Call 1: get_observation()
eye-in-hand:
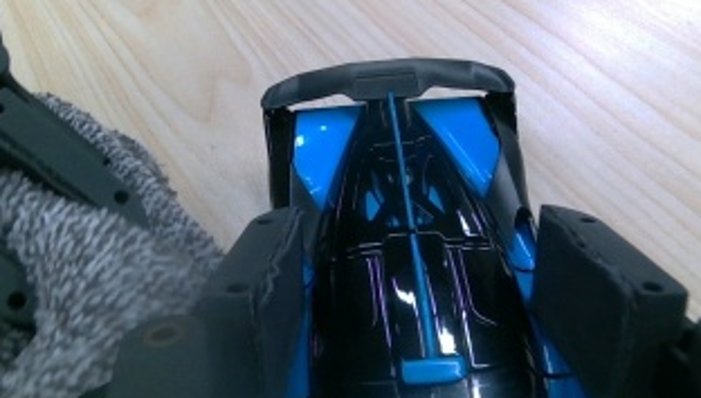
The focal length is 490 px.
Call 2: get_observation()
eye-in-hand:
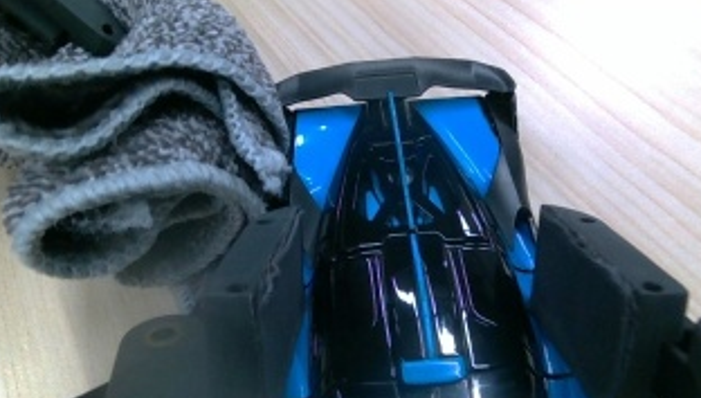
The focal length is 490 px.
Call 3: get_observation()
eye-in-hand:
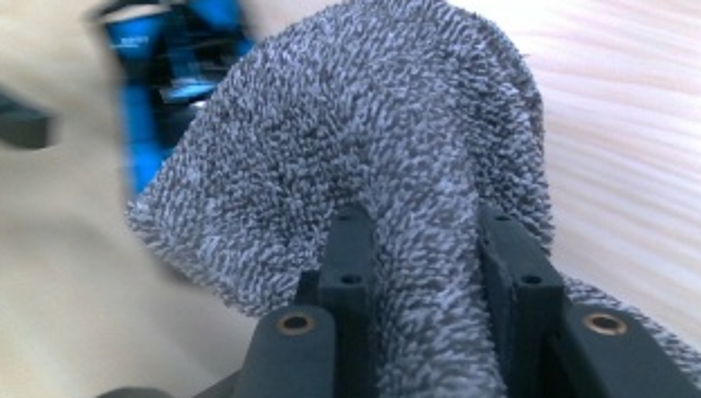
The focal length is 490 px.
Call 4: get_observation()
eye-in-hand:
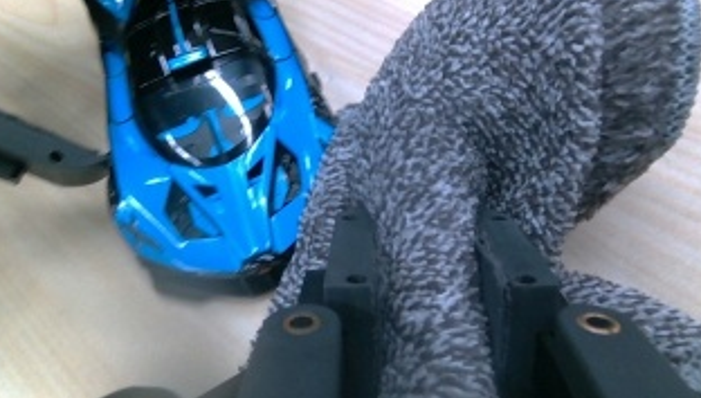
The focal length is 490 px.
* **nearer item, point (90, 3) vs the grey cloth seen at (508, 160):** the grey cloth seen at (508, 160)
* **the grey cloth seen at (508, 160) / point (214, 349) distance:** 9.4cm
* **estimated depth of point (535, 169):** 8.4cm
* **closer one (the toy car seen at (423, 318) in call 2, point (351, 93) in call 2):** the toy car seen at (423, 318) in call 2
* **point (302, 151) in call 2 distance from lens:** 11.1cm
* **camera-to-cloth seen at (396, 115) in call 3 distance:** 9.8cm
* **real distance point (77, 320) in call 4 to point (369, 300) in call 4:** 11.6cm
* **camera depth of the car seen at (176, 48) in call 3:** 20.0cm
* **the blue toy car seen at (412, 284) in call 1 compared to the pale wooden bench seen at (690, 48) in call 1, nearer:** the blue toy car
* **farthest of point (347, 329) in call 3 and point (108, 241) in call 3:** point (108, 241) in call 3
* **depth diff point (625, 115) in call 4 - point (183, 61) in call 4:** -6.2cm
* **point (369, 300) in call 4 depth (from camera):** 6.9cm
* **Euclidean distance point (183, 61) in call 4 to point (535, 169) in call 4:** 10.6cm
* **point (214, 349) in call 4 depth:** 13.4cm
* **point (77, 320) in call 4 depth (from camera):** 14.7cm
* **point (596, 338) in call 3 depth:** 6.0cm
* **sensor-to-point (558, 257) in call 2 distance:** 7.9cm
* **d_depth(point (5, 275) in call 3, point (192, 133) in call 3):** 6.3cm
